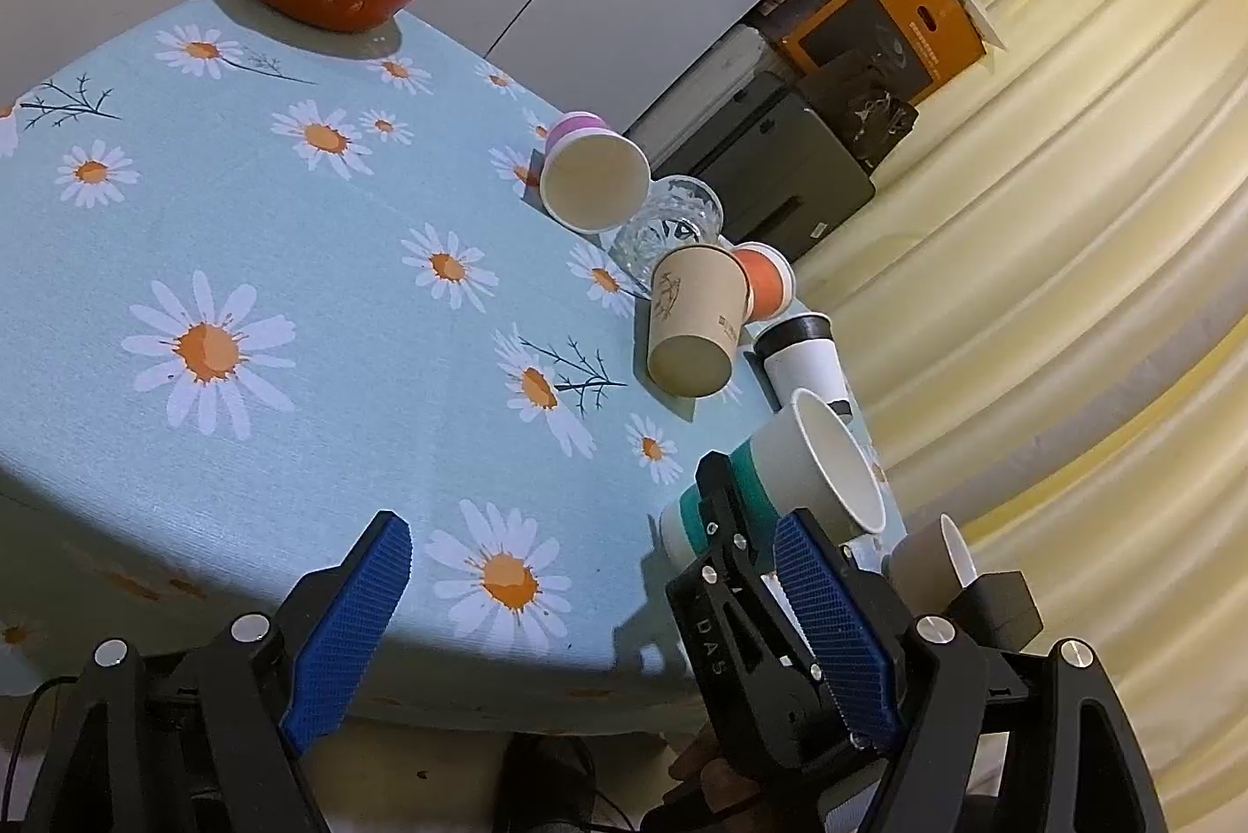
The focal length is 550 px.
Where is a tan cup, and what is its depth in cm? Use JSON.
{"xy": [699, 283], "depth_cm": 33.4}
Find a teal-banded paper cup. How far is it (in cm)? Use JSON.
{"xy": [803, 459], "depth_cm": 20.1}
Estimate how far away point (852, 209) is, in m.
1.29
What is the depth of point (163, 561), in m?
0.11
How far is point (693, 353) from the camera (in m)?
0.31
